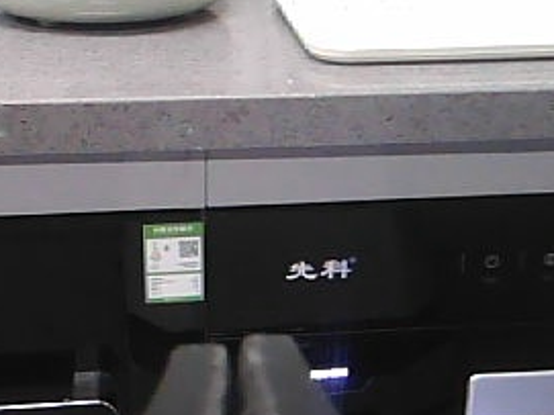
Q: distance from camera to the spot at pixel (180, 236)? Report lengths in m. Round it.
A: Its depth is about 0.73 metres.
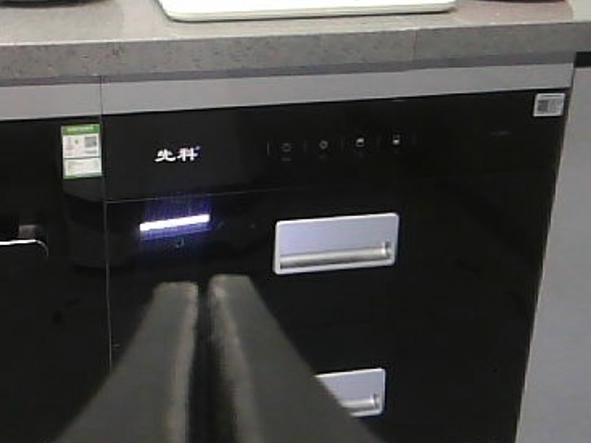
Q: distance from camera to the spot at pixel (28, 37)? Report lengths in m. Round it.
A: Its depth is about 0.84 metres.
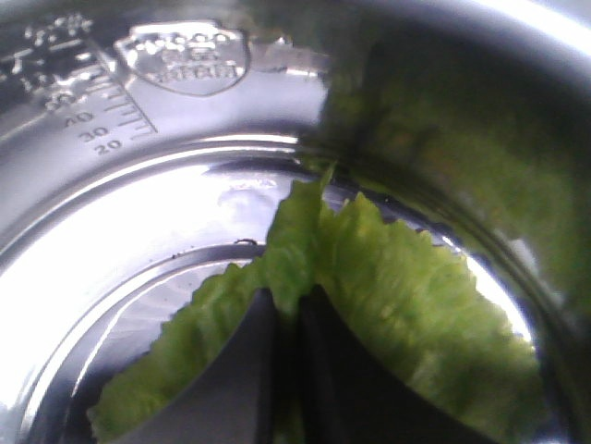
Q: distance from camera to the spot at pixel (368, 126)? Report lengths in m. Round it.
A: Its depth is about 0.13 metres.
